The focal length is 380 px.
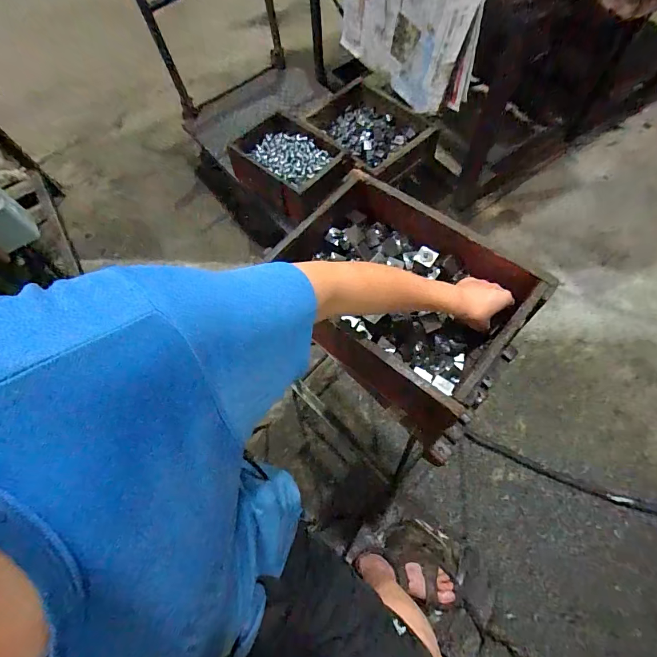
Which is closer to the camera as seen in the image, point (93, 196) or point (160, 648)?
point (160, 648)

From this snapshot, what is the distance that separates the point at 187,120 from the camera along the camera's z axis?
163.6 centimetres

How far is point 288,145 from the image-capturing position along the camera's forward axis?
4.402ft

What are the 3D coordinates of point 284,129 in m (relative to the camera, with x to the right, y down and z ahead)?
(-0.167, -0.752, 1.441)

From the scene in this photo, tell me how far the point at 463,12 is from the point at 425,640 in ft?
4.889

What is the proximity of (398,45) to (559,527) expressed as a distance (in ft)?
5.430

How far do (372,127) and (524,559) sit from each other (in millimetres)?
1490

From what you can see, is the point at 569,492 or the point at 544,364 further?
the point at 544,364

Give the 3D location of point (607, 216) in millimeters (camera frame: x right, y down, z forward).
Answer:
(1165, -469, 1595)

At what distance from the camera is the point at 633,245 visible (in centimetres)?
154.1

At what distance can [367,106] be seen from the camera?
60.04 inches

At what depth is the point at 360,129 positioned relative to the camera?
1.380 m

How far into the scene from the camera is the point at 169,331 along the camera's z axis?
212 mm

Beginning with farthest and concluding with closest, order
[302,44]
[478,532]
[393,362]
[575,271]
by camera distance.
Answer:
[302,44] > [575,271] > [478,532] > [393,362]

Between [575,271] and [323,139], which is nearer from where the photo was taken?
[323,139]

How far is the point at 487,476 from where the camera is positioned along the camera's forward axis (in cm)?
118.6

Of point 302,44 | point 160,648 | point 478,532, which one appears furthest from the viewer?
point 302,44

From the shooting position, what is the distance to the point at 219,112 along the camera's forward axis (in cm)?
165.1

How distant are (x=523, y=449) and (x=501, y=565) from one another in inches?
13.56

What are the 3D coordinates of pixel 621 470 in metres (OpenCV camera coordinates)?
(0.907, 0.439, 1.179)

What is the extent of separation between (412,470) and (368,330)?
789 millimetres

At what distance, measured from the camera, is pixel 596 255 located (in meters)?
1.516

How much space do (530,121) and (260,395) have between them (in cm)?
205.1
